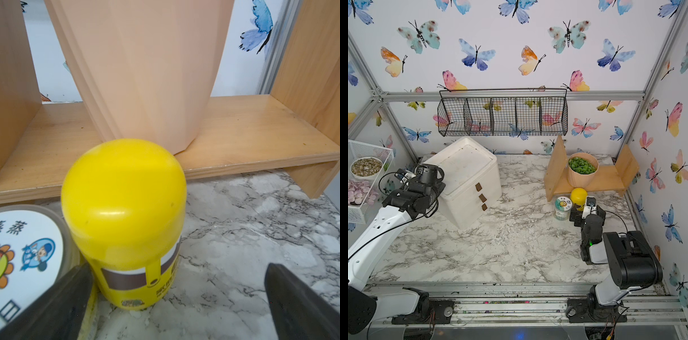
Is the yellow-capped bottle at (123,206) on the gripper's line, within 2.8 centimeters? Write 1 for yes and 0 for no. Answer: 0
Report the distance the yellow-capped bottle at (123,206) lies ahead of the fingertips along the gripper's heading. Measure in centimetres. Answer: 1.1 centimeters
